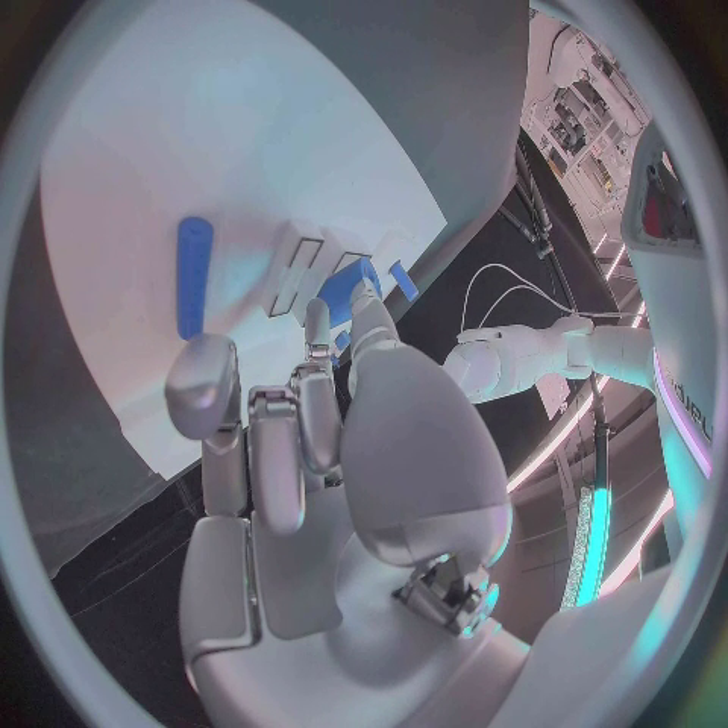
camera-to-pixel 188,255 distance: 2.4 inches
depth of pixel 238,247: 3.4 inches
estimated 3D distance, pixel 238,247 to pixel 252,181: 1.2 inches
range pixel 188,255 to pixel 293,234: 2.0 inches
